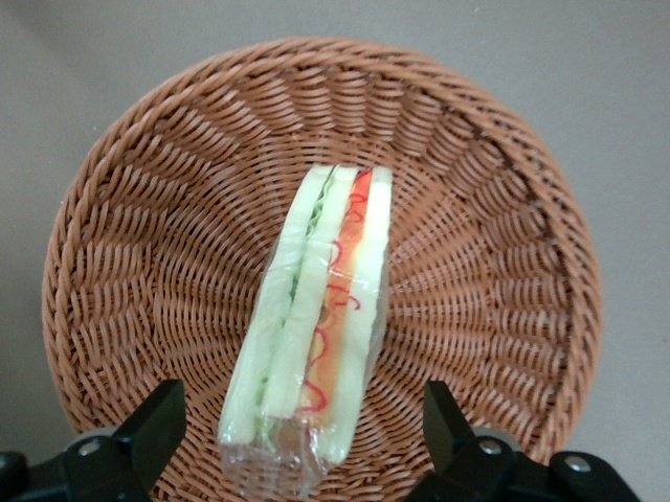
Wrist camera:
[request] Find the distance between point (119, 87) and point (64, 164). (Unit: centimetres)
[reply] 6.1 centimetres
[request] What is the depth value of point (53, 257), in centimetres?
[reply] I'd say 21.2 centimetres.
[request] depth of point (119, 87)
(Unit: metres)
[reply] 0.250 metres, roughly.
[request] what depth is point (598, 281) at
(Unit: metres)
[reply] Looks like 0.207 metres.
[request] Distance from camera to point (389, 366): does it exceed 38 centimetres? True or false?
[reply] false
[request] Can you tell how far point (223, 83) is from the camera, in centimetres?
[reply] Depth: 20.0 centimetres.
